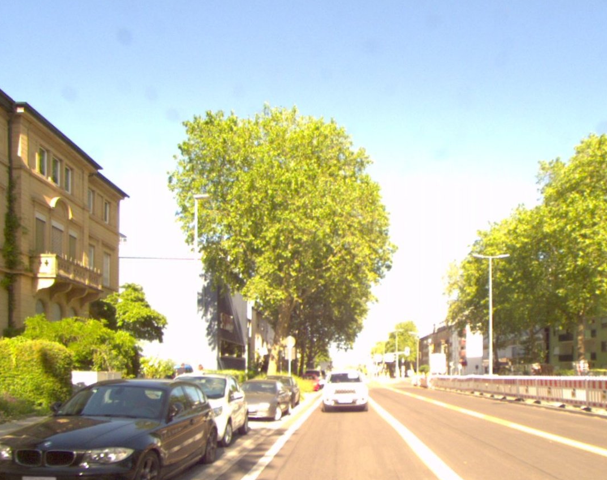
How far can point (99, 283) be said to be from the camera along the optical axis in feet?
87.3

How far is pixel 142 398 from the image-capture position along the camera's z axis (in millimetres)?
6930

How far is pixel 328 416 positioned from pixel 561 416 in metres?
8.19

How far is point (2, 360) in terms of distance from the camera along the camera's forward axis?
15841 mm

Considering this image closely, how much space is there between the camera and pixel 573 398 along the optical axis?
16385 mm

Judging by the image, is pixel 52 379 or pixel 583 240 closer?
pixel 52 379

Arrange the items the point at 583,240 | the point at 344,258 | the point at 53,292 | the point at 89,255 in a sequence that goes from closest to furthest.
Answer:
the point at 53,292 → the point at 89,255 → the point at 583,240 → the point at 344,258

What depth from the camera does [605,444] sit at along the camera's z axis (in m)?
9.75

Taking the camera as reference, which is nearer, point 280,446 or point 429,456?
point 429,456

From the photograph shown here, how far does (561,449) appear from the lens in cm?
919

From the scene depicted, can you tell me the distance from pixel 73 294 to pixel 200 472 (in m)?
19.7

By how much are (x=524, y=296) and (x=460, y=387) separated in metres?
12.5

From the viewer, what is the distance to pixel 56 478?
5156mm

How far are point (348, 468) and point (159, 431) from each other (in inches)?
133

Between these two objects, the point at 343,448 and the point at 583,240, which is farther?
the point at 583,240

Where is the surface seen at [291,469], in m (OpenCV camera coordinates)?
(-0.22, 3.85, 8.18)

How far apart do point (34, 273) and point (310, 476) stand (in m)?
18.9

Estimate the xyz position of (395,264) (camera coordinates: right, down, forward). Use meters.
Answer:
(6.98, 1.83, 38.81)

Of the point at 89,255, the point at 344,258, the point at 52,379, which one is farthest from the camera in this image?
the point at 344,258

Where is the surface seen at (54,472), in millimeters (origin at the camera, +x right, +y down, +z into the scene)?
(-2556, 2347, 5061)

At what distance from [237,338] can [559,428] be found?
1893 inches

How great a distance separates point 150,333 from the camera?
29.4 m

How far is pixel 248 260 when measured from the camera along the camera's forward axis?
4468 centimetres
